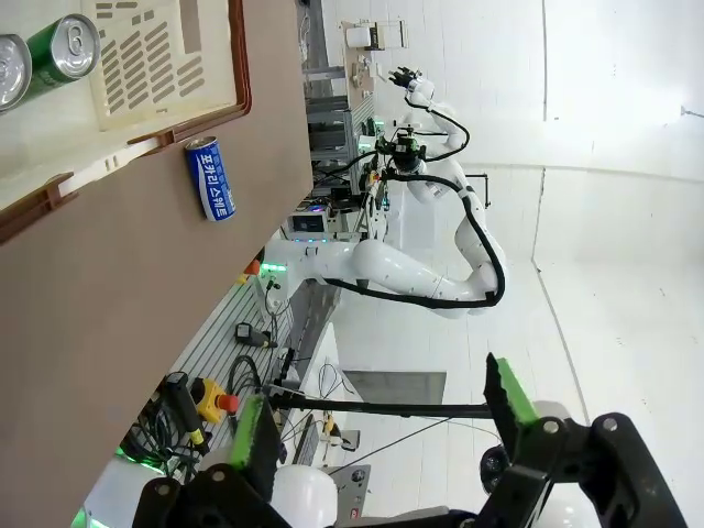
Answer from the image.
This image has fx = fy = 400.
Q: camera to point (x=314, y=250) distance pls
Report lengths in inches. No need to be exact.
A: The depth is 45 in.
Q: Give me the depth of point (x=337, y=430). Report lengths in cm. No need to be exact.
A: It's 164 cm away.
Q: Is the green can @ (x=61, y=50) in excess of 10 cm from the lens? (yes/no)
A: Yes
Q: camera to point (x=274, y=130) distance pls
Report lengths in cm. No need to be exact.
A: The camera is 92 cm from point (x=274, y=130).
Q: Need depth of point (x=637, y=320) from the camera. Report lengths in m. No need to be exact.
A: I'd estimate 3.67 m.
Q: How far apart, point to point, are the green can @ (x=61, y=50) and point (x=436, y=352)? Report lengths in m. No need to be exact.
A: About 4.05 m apart.
